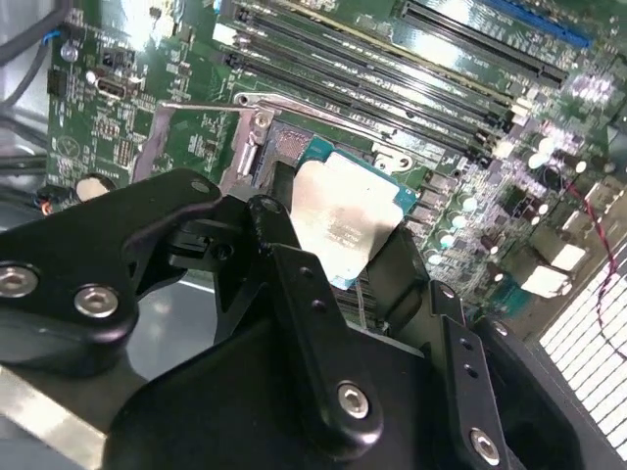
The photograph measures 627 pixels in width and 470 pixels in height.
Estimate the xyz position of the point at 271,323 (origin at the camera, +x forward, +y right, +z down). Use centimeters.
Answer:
(8.0, -0.8, 1.9)

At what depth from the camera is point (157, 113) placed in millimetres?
150

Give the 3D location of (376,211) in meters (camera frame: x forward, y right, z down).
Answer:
(0.141, 0.023, -0.008)

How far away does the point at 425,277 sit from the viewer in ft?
0.412

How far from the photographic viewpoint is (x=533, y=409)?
0.092 meters

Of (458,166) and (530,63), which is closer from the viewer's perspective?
(530,63)

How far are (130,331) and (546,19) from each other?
216 mm

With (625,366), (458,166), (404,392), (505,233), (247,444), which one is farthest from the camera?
(505,233)

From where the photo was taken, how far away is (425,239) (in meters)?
0.244

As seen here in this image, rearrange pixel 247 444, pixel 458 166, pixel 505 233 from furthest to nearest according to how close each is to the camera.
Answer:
pixel 505 233 → pixel 458 166 → pixel 247 444

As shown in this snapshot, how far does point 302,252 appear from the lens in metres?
0.094

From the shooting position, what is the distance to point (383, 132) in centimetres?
21.1

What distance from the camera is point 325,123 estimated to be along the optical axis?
20.8cm

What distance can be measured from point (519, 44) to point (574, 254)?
0.118 m

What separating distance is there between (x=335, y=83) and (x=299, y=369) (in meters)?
0.166

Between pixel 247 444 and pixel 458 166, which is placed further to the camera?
pixel 458 166

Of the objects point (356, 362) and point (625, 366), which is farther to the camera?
point (625, 366)

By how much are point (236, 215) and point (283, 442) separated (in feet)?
0.217

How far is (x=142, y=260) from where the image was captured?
3.42 inches

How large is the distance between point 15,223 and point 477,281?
300 millimetres

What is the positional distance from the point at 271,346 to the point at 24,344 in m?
0.039

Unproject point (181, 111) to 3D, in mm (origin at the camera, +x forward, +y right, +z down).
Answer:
(206, -70, -65)

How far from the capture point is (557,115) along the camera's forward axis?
0.207m
